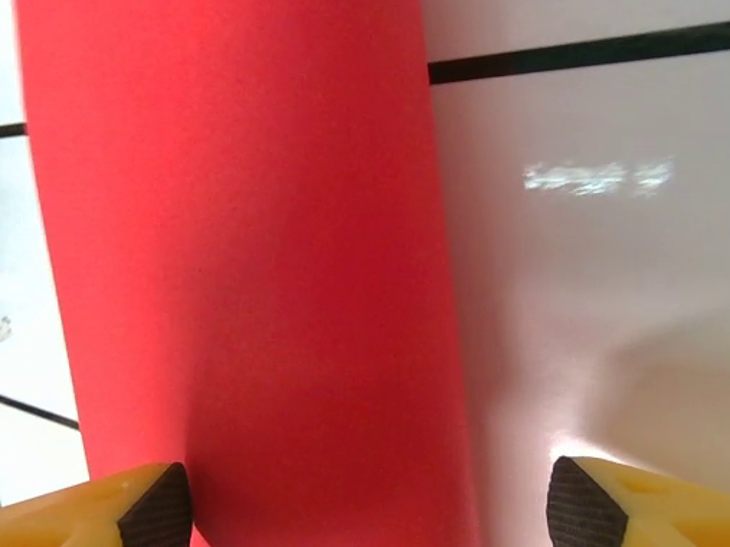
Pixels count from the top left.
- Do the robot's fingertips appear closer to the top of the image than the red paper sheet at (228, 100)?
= no
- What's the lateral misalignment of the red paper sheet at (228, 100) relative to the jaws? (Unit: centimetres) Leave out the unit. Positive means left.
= +2.2
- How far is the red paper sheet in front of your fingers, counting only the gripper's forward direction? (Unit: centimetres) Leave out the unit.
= 2.5
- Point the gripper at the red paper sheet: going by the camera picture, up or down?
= up
